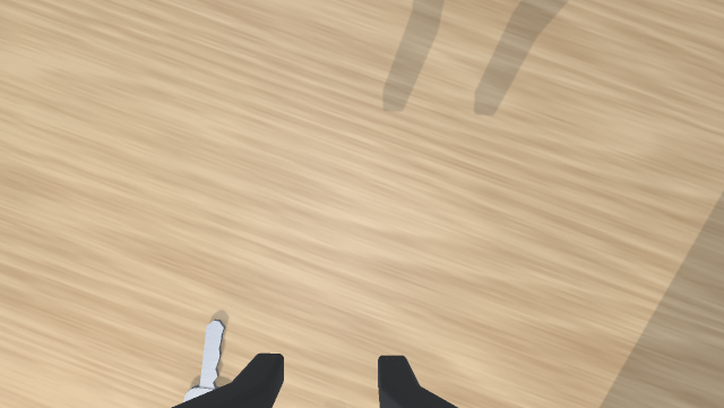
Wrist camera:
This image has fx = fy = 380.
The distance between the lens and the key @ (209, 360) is 187 mm.
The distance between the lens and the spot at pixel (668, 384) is 185 mm.
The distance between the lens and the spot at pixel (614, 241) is 186 mm.
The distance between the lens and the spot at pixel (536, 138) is 188 mm.
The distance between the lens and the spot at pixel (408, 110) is 189 mm.
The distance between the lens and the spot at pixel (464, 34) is 189 mm.
